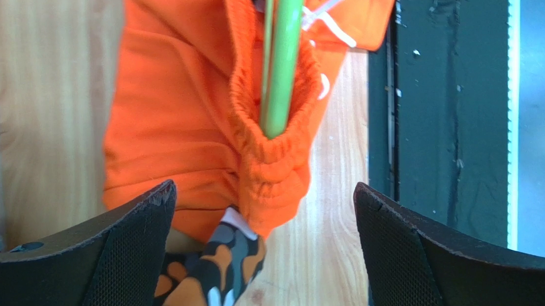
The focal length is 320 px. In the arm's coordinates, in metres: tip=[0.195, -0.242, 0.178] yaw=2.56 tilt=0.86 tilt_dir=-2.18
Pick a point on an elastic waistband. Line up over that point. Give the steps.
Elastic waistband: pixel (272, 155)
Where the gripper would land: (263, 183)
Offset right in the image ≈ 0.005 m
Offset up in the image ≈ 0.016 m
Image right, in the arm's axes = (cos(yaw), sin(yaw)) = (cos(2.56), sin(2.56)) = (-0.836, 0.549)
Image up, in the arm's axes = (-sin(yaw), cos(yaw)) = (-0.549, -0.836)
Move = offset right × image right + offset up × image up = 0.005 × (-0.836, 0.549) + 0.016 × (-0.549, -0.836) = (-0.013, -0.011) m
New position = tip + move = (0.195, -0.242) + (-0.013, -0.011) = (0.182, -0.253) m
Distance to move = √((-0.013)² + (-0.011)²) = 0.017 m
Lined up to begin with (within 0.02 m)? 0.017 < 0.02, so yes
